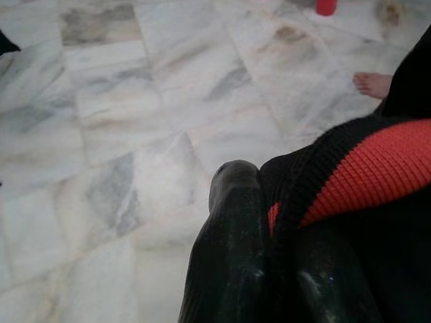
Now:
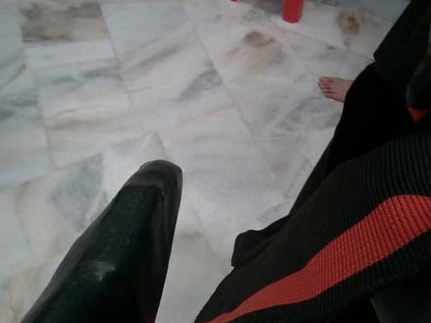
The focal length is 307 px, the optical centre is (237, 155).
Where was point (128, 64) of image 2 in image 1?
[158, 64]
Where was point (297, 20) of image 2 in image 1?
[331, 13]
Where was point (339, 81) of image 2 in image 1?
[376, 77]
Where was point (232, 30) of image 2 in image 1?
[263, 26]
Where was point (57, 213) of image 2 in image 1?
[90, 210]
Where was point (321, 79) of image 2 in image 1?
[356, 75]
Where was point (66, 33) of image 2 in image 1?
[101, 36]
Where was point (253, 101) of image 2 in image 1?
[283, 99]
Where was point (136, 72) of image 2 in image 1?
[166, 72]
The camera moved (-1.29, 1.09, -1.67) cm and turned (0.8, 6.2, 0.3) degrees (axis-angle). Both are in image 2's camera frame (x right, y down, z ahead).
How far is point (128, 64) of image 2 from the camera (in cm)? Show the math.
In image 1: (158, 64)
Lens distortion: small
With the camera's turn undone = (158, 64) rotated by (-0.8, -6.2, -0.3) degrees = (121, 66)
Shift in x = 121 - 128 = -7 px, too small to triangulate
Depth ≈ 100.2 cm
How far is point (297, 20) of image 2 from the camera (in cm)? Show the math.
In image 1: (331, 13)
Lens distortion: small
With the camera's turn undone = (331, 13) rotated by (-0.8, -6.2, -0.3) degrees = (295, 21)
Shift in x = 295 - 297 = -2 px, too small to triangulate
Depth ≈ 118.9 cm
